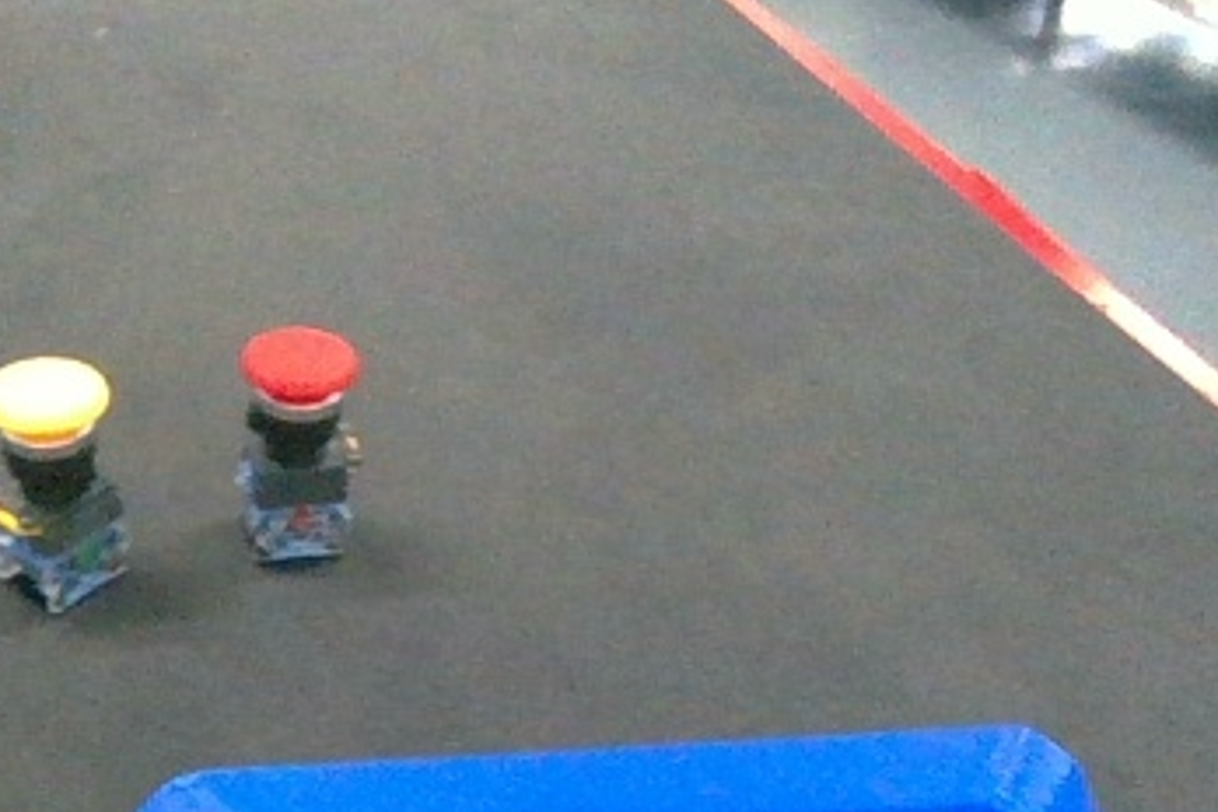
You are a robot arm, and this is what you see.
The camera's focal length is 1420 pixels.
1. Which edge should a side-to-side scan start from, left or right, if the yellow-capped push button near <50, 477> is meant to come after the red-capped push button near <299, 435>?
Right.
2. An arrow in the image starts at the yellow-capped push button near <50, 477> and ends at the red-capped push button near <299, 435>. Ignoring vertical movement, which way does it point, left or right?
Right.
